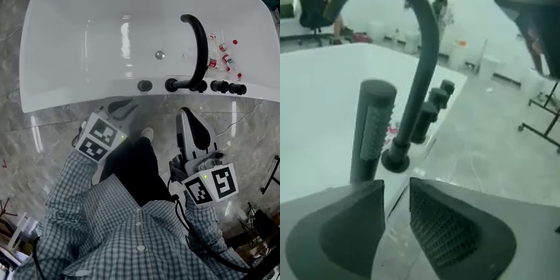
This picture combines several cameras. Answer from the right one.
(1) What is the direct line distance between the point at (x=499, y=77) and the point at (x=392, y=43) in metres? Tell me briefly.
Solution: It comes to 2.82 m.
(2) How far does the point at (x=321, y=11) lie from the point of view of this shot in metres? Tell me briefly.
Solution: Roughly 2.03 m.
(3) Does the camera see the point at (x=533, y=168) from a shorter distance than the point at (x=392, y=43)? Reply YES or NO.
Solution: YES
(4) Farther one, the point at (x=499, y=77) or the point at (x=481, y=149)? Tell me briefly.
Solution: The point at (x=499, y=77) is further.
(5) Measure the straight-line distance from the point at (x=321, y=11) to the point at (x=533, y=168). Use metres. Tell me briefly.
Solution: They're about 3.65 m apart.
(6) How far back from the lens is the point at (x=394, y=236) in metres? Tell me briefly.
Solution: The camera is 0.85 m from the point at (x=394, y=236).
